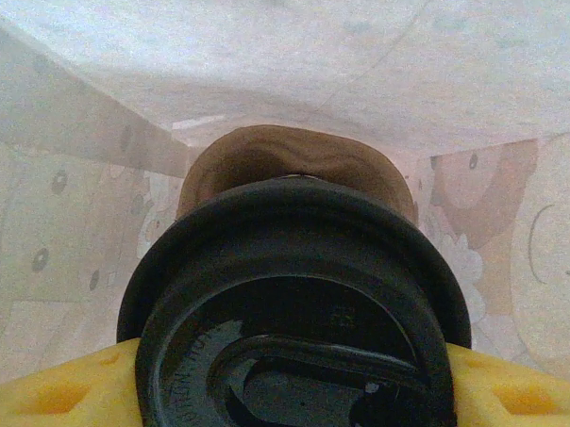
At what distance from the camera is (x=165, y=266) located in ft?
0.291

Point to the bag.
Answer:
[71,227]

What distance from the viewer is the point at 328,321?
0.075m

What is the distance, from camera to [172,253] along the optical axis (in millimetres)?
88

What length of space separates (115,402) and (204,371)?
0.060 ft

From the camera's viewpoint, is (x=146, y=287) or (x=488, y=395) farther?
(x=146, y=287)

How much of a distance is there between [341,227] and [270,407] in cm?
4.2

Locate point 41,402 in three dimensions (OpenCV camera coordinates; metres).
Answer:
(-0.046, 0.036, 0.069)

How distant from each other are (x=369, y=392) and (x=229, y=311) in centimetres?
3.4

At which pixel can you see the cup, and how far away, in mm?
(293, 274), 71 mm

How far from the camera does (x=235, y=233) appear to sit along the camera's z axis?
3.29 inches

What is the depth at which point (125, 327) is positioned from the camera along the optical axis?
0.092 meters

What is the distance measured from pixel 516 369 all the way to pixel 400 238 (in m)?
0.035

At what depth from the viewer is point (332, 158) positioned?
126mm

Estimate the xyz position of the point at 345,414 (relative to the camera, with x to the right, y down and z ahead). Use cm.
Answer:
(1.3, 4.4, 8.0)

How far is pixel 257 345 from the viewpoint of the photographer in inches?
2.97

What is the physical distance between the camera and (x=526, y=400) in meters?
0.069

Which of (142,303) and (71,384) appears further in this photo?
(142,303)
